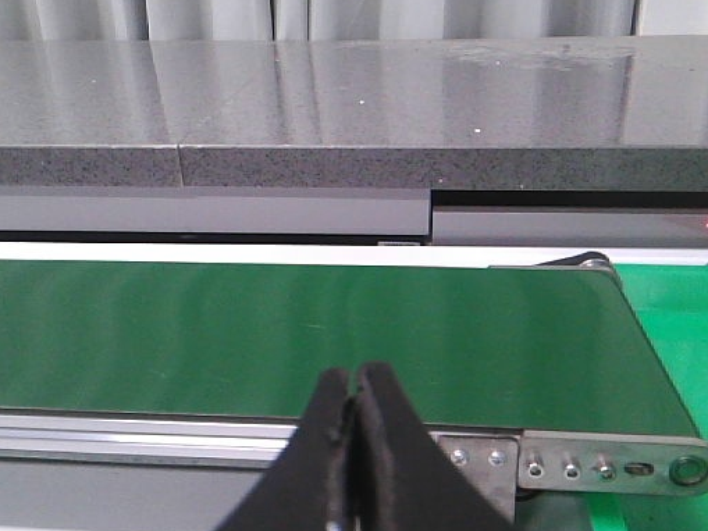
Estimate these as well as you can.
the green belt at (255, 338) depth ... 0.365 meters.
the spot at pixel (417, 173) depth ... 0.585 meters.
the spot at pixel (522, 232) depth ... 0.620 meters.
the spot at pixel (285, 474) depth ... 0.081 meters.
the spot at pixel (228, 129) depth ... 0.637 meters.
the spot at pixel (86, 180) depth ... 0.611 meters.
